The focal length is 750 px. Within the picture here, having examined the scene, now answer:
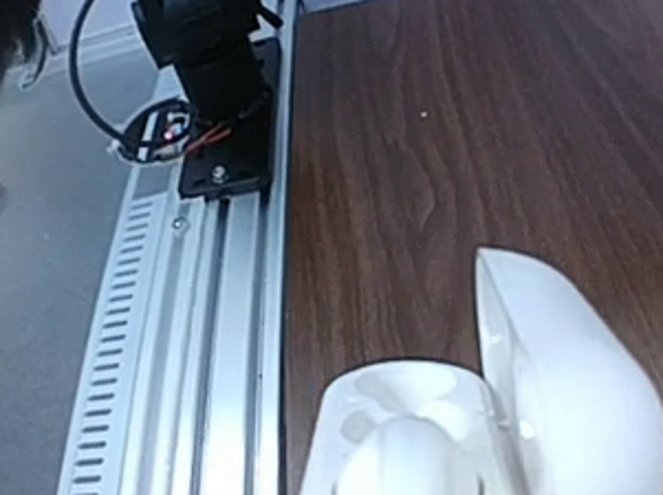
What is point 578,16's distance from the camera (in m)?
0.575

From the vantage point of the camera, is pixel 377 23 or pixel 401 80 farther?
pixel 377 23

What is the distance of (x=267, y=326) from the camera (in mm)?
430

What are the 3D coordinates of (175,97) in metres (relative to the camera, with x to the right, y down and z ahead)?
(-0.137, -0.127, 0.630)

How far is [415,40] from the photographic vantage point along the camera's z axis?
0.607 m

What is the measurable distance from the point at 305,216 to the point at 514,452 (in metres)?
0.416

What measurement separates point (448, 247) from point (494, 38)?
22.9cm

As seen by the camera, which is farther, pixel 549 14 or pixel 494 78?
pixel 549 14

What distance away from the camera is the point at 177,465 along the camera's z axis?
379mm

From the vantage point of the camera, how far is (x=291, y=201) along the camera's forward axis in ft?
1.652

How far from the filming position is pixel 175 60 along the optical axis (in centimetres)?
52.6

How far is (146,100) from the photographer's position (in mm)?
650

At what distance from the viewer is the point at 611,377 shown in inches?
2.95

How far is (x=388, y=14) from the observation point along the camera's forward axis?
652 millimetres

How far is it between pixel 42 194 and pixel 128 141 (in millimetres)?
85

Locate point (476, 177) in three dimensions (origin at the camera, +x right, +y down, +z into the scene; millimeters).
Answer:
(94, -45, 474)

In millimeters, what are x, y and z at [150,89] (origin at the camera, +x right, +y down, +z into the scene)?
(-166, -142, 660)

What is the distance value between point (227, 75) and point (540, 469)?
50.7 centimetres

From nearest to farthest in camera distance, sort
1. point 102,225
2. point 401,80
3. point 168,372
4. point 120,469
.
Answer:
point 120,469, point 168,372, point 102,225, point 401,80

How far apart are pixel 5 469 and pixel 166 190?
238 mm

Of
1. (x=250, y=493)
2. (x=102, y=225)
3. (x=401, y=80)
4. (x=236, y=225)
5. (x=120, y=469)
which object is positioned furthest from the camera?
(x=401, y=80)

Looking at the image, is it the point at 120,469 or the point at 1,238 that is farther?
the point at 1,238

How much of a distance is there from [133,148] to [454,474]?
1.827 feet
